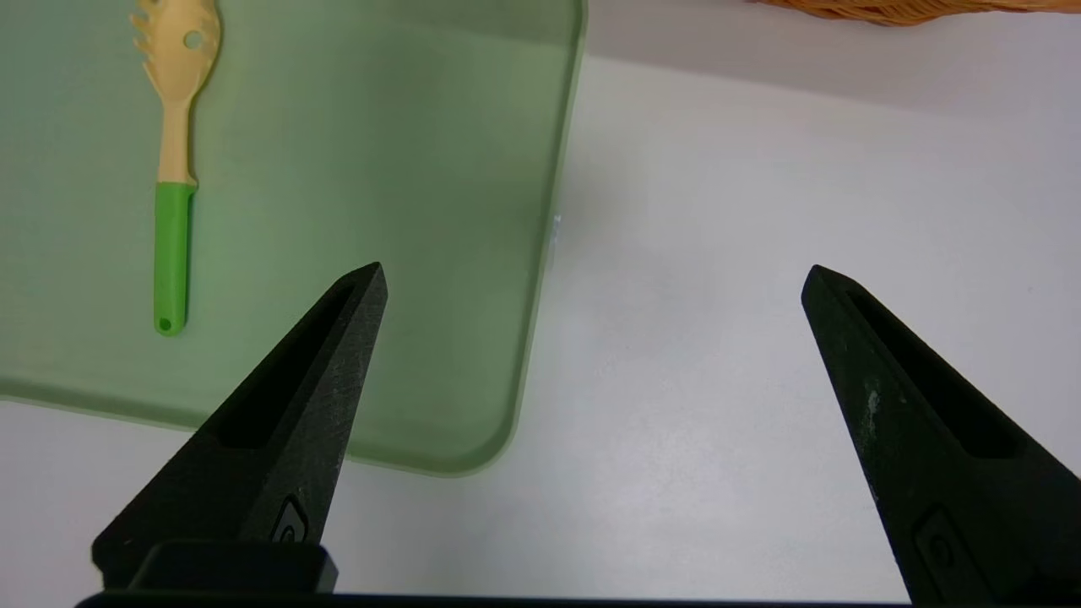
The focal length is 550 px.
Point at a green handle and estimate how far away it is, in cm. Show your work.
Location: (174, 192)
Edges: (164, 334), (176, 183)
Size in the image = sqrt((176 - 164)^2 + (334 - 183)^2) = 151 px
Real size ≈ 7.7 cm
Depth = focal length * real size / size in the image = 550 * 7.7 / 151 = 28.0 cm
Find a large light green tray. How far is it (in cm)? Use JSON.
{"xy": [384, 106], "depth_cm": 28.2}
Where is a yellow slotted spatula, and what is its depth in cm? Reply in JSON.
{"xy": [178, 43], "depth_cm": 26.9}
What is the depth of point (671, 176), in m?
0.28
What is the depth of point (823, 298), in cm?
11.1
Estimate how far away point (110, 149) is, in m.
0.28
